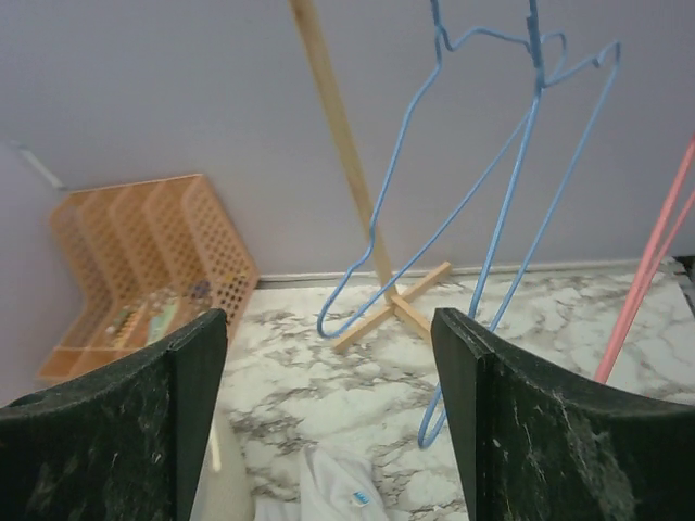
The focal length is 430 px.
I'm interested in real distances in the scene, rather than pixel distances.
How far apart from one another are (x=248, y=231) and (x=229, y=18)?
0.404 meters

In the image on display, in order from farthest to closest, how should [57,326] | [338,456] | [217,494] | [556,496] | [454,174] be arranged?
1. [57,326]
2. [454,174]
3. [338,456]
4. [217,494]
5. [556,496]

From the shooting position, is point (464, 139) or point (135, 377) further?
point (464, 139)

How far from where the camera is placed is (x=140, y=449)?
8.5 cm

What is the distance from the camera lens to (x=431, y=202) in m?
0.740

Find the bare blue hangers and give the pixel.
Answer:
(536, 66)

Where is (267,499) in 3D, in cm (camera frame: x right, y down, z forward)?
(-11.8, 34.2, 61.1)

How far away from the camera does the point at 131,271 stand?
3.018 ft

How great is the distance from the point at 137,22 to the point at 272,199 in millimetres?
340

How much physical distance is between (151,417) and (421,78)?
59.7 cm

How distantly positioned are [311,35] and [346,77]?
16.4 centimetres

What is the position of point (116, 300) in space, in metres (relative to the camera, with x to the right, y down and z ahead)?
(-0.485, 0.078, 0.884)

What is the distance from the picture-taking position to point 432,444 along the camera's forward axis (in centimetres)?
60.9

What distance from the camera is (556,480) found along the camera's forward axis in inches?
2.65

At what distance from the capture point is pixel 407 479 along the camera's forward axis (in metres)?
0.584

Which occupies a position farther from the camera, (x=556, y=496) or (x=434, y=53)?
(x=434, y=53)

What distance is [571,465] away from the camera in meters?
0.062

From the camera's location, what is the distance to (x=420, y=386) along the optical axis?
2.218ft
